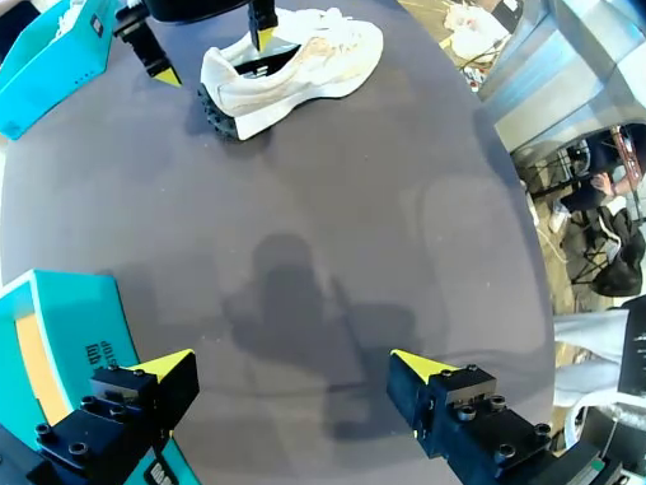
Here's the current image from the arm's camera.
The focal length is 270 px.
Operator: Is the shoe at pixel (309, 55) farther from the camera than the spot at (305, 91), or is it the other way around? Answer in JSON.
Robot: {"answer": "spot at (305, 91)"}
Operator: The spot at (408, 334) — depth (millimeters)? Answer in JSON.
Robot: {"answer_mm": 308}
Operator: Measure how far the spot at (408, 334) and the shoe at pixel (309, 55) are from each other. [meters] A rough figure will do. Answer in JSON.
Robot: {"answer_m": 0.35}
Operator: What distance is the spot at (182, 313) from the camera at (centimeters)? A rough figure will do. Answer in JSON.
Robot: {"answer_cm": 28}
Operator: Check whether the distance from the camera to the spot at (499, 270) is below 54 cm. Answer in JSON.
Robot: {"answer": true}
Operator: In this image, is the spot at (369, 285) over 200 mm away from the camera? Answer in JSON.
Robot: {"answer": true}
